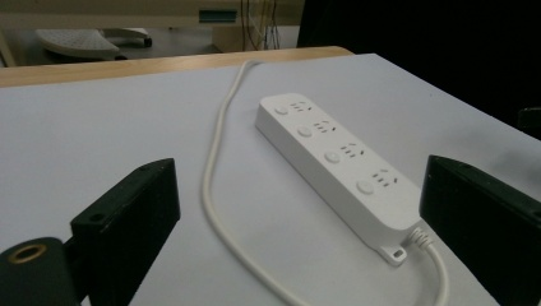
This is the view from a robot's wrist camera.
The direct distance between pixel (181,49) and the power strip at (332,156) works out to 190.0 cm.
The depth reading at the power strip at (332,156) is 25.7 cm.
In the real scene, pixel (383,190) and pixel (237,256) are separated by 13.4 cm, point to point.
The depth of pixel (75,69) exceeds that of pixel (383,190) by 15.0 cm.
